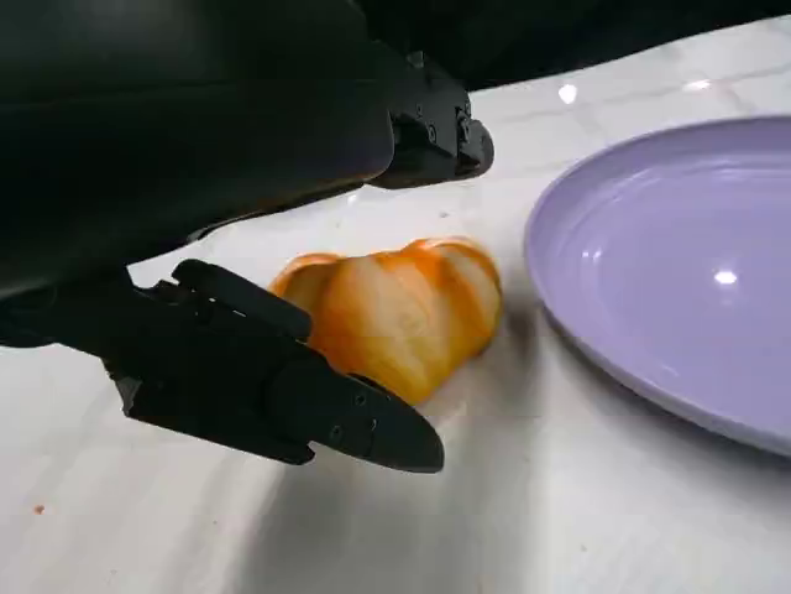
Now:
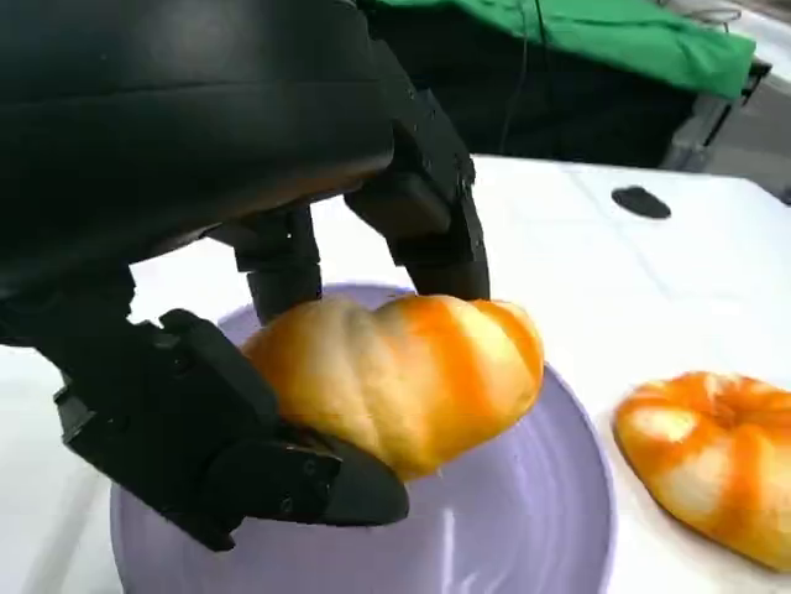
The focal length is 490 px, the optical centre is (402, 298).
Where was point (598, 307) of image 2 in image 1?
out of view
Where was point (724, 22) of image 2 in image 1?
out of view
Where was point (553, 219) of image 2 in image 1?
out of view
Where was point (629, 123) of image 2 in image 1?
out of view
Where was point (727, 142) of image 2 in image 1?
out of view
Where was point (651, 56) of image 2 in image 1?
out of view
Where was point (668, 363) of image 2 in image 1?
out of view
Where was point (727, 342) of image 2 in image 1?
out of view
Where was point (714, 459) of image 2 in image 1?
out of view
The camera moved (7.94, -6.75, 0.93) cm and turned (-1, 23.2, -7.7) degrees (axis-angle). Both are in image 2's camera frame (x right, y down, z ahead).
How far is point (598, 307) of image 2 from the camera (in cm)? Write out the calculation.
Same point in image 1: out of view, so can't triangulate
Depth: about 34.1 cm
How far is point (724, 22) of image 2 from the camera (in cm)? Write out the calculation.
Same point in image 1: out of view, so can't triangulate
Depth: about 80.6 cm
